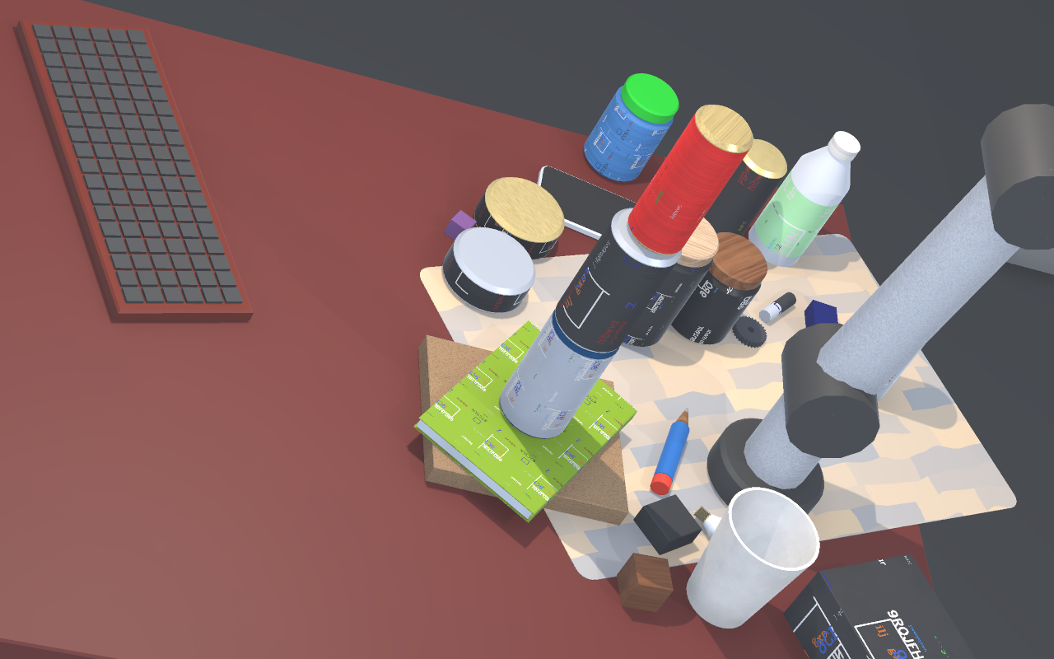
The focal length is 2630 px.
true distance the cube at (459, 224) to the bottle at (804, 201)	0.4 m.
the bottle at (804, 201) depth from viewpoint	2.7 m.
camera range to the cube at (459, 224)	2.5 m.
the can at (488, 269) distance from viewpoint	2.5 m.
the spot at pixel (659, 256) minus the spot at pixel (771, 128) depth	-2.0 m.
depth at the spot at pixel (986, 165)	2.2 m.
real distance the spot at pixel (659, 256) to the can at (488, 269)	0.3 m.
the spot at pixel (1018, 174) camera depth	2.2 m.
